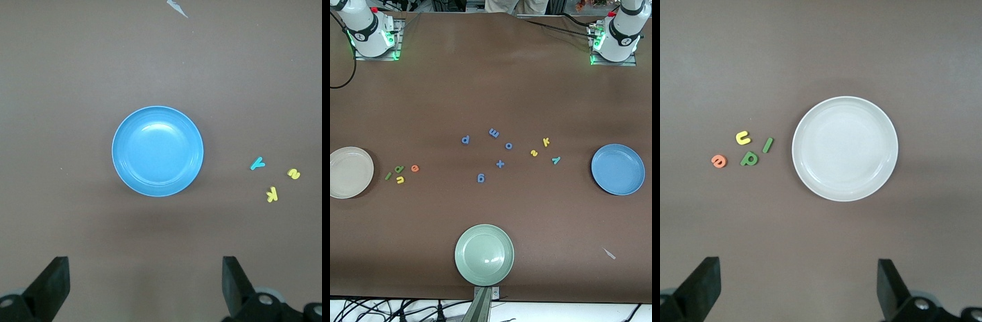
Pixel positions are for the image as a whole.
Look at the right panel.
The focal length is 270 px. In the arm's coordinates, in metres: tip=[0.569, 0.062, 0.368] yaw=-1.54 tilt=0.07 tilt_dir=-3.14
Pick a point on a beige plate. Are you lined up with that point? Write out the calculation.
Beige plate: pixel (845, 148)
Where the gripper would land: (811, 163)
Offset right in the image ≈ 0.065 m
Offset up in the image ≈ 0.028 m
Image right, in the arm's axes = (cos(yaw), sin(yaw)) = (cos(-1.54), sin(-1.54)) = (0.031, -1.000)
Image up, in the arm's axes = (-sin(yaw), cos(yaw)) = (1.000, 0.031)
Move = offset right · image right + offset up · image up = 0.065 · (0.031, -1.000) + 0.028 · (1.000, 0.031) = (0.030, -0.064) m
New position = tip + move = (0.569, 0.062) + (0.030, -0.064) = (0.599, -0.002) m
Length of the move = √(0.030² + (-0.064)²) = 0.071 m
Lined up (within 0.02 m)? 0.071 ≥ 0.02, so no
